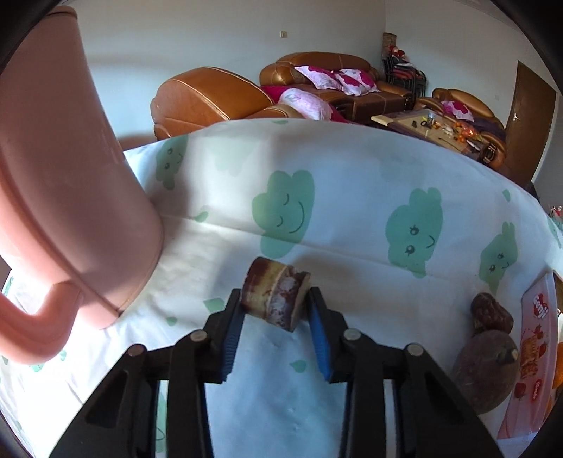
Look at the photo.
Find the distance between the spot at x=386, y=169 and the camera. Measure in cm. Approximately 12.2 cm.
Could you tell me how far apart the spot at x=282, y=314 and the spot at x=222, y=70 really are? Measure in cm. That's roughly 117.2 cm.
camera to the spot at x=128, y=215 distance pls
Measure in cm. Somewhere near 12.2 cm.
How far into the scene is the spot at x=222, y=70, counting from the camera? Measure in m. Approximately 0.809 m.
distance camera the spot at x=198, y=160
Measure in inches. The camera is 6.3 in from the spot at x=198, y=160.
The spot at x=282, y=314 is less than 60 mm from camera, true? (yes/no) no
